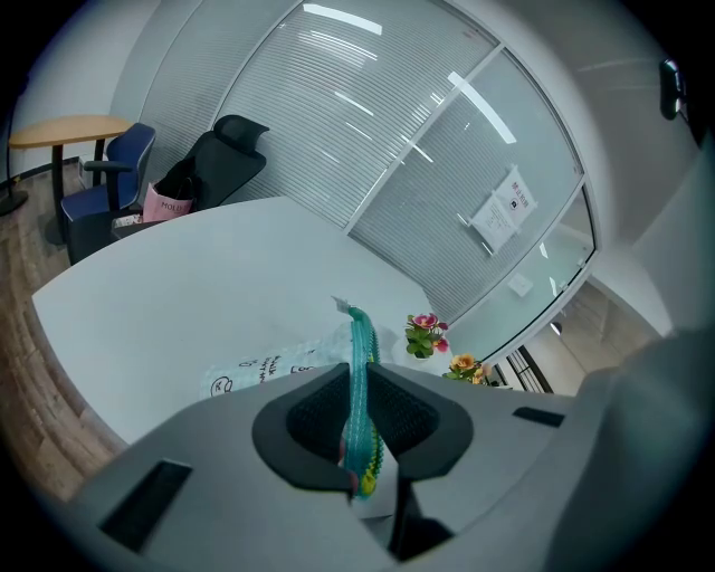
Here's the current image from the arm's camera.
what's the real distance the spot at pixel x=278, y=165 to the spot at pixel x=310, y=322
89.5 cm
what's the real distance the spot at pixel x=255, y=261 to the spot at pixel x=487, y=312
199.5 cm
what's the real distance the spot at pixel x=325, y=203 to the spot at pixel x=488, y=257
110.0 cm
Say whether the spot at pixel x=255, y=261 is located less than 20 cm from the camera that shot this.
nope
